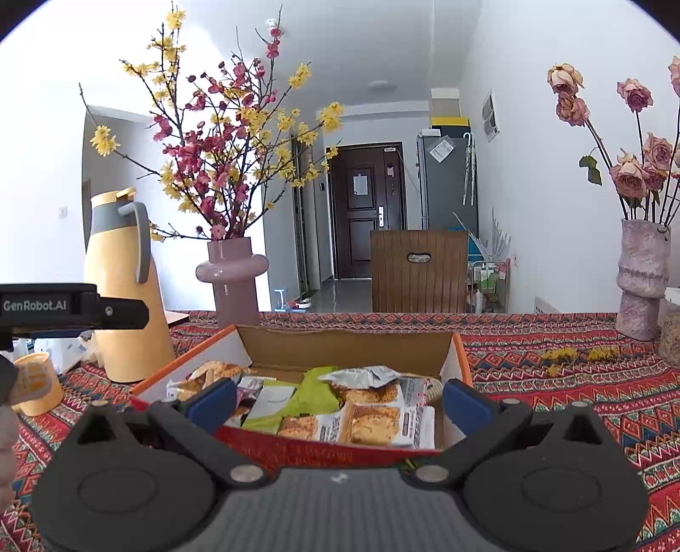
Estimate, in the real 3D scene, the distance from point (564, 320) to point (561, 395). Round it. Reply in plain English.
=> The distance of point (564, 320) from point (561, 395) is about 34 cm.
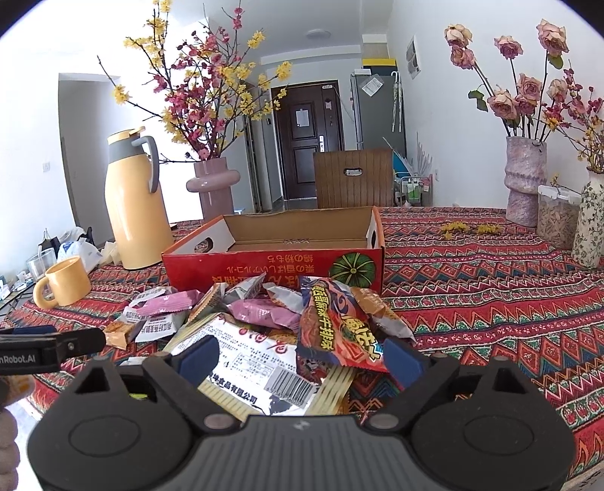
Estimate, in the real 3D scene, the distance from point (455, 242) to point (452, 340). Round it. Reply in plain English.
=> The distance of point (455, 242) from point (452, 340) is about 31 cm.
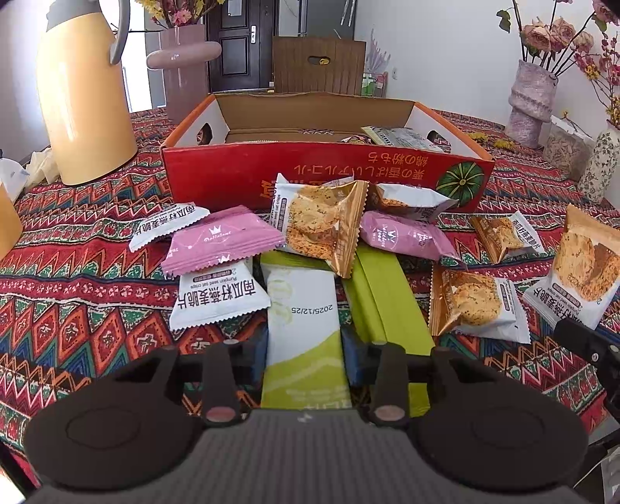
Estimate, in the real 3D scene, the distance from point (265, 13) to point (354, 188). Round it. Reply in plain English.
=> The distance of point (265, 13) from point (354, 188) is about 484 cm.
